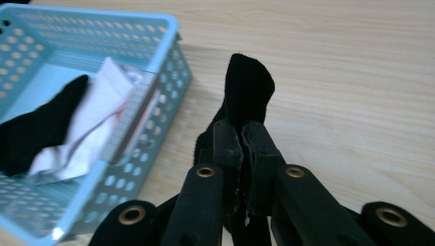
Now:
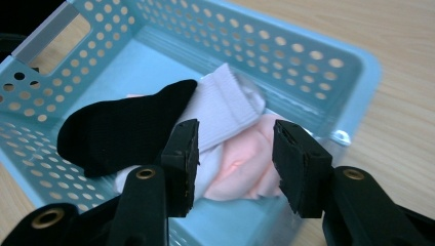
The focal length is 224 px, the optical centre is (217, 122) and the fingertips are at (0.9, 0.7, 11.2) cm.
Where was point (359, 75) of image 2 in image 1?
[168, 31]
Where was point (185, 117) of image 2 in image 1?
[82, 104]
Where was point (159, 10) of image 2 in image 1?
[58, 33]
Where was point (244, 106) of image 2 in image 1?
[124, 82]
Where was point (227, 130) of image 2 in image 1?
[113, 104]
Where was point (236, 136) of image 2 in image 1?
[123, 106]
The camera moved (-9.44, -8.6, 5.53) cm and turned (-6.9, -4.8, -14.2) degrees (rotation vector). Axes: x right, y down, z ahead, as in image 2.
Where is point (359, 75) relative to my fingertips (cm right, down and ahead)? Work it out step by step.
Same point in image 1: (168, 31)
Lens distortion: small
Corrected for the turn = (168, 31) rotated by (6.9, 4.8, 14.2) degrees = (213, -8)
Shift in x = 213 - 359 = -146 px
Pixels from centre = 213 - 217 = -4 px
Depth = (focal length · move right - pixels from centre · move ahead) / shift = (224 · (-9.44) - (-4) · 5.53) / (-146) = (-2114.56 - (-22.12)) / (-146) = -2092.44 / (-146) = 14.3 cm
Right of the camera ≈ 9.2 cm
Down from the camera ≈ -3.1 cm
From the fingertips = (right, down, depth) - fingertips = (9.2, -3.1, 14.3) - (0.9, 0.7, 11.2) = (8.3, -3.8, 3.1) cm
Between the fingers? no
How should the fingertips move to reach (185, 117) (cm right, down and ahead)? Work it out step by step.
Same point in image 1: (82, 104)
Lens distortion: small
Corrected for the turn = (82, 104) rotated by (6.9, 4.8, 14.2) degrees = (115, 48)
Shift in x = 115 - 185 = -70 px
Pixels from centre = 115 - 217 = -102 px
Depth = (focal length · move right - pixels from centre · move ahead) / shift = (224 · (-9.44) - (-102) · 5.53) / (-70) = (-2114.56 - (-564.06)) / (-70) = -1550.5 / (-70) = 22.1 cm
Right of the camera = (x - centre x) · depth / focal length = (185 - 217) · 22.1 / 224 = -3.2 cm
Down from the camera = (y - centre y) · depth / focal length = (117 - 122) · 22.1 / 224 = -0.5 cm
From the fingertips = (right, down, depth) - fingertips = (-3.2, -0.5, 22.1) - (0.9, 0.7, 11.2) = (-4.1, -1.2, 10.9) cm
Between the fingers? no
